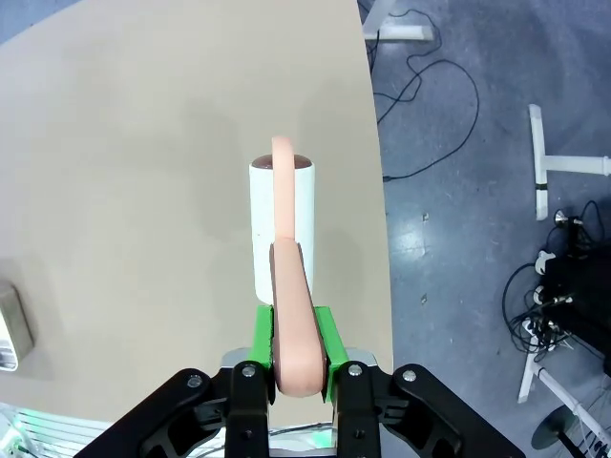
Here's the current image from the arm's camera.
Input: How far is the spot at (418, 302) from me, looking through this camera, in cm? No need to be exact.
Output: about 132 cm
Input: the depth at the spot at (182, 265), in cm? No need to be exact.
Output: about 38 cm
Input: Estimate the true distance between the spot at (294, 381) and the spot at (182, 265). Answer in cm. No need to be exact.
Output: about 30 cm
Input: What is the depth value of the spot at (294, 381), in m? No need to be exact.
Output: about 0.11 m
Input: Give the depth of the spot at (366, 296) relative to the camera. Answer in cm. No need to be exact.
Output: about 39 cm
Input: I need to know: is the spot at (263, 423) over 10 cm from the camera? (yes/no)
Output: no
